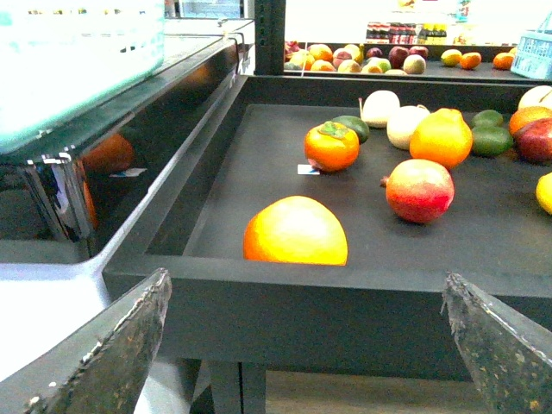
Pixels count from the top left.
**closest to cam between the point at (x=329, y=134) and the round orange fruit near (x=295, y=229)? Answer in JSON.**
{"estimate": "round orange fruit near (x=295, y=229)"}

